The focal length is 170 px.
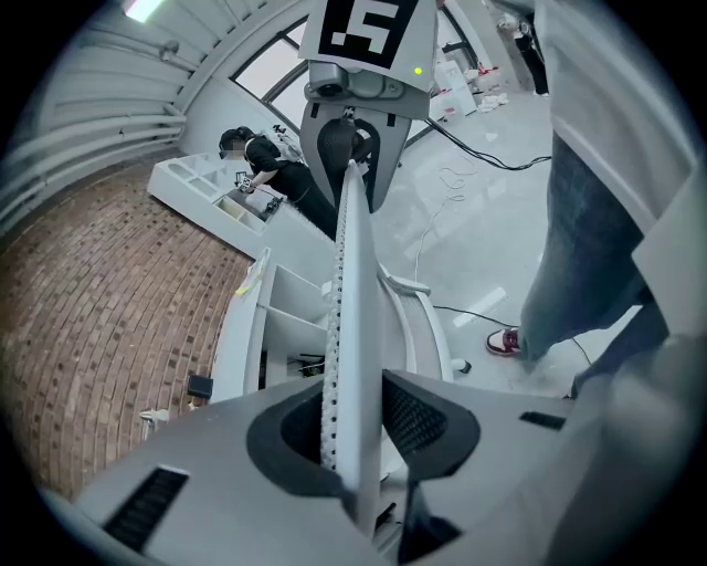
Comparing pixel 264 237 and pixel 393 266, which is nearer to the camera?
pixel 393 266

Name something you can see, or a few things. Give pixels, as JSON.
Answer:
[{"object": "backrest", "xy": [351, 278]}]

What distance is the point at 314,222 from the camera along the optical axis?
5.724 feet

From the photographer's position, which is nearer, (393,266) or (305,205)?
(393,266)

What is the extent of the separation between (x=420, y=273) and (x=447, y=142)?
1.903 m

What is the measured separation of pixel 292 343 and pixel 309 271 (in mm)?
925

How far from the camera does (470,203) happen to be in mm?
1026

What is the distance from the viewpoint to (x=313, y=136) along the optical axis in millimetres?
117

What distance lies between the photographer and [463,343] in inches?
28.56

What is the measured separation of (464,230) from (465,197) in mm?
355

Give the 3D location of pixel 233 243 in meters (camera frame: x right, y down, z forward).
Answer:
(-1.158, -0.382, 1.355)

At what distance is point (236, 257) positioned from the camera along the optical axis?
1.408m

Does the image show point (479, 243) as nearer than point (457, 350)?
No

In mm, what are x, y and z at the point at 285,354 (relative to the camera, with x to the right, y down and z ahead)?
(-507, 514, 1105)

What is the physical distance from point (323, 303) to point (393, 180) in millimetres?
1711

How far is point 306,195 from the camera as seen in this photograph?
1513 millimetres

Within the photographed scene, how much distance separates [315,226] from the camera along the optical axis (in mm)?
1656

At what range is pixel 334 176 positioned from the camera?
151 millimetres
